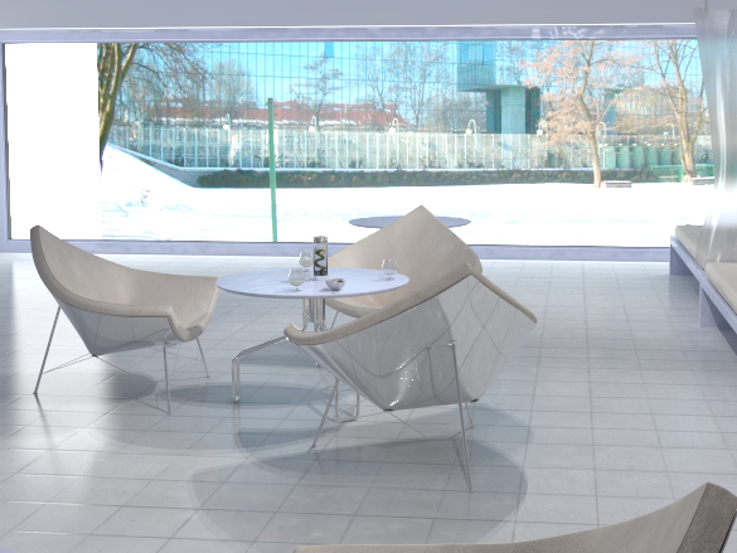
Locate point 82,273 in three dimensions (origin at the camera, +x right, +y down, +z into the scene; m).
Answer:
(-1.29, -0.02, 5.19)

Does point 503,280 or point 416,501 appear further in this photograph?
point 503,280

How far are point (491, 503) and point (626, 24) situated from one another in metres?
6.43

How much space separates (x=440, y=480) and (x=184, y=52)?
8.56 metres

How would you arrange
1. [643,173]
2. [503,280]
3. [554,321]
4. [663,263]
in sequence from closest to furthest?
[554,321], [503,280], [663,263], [643,173]

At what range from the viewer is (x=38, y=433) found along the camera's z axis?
451 centimetres

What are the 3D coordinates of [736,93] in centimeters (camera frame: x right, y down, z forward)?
(212, -105, 627)

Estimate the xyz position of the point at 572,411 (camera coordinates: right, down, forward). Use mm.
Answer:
(859, 566, 4685)

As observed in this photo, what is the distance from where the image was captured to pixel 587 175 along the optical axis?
10998 mm

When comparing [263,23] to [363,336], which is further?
[263,23]

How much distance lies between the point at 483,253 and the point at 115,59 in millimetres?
4642

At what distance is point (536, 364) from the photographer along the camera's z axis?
557 centimetres

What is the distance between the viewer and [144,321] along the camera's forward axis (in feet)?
15.2

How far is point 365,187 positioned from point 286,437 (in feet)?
23.6

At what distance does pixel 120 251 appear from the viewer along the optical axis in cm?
1024

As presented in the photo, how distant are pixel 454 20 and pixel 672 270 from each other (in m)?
2.76

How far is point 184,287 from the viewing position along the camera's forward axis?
213 inches

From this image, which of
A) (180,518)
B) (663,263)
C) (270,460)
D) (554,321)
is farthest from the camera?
(663,263)

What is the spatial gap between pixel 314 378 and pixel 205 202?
6.68m

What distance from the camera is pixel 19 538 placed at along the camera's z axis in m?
3.42

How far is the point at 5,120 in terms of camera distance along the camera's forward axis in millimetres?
10307

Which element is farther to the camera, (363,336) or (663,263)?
(663,263)

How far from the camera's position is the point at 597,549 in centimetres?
173
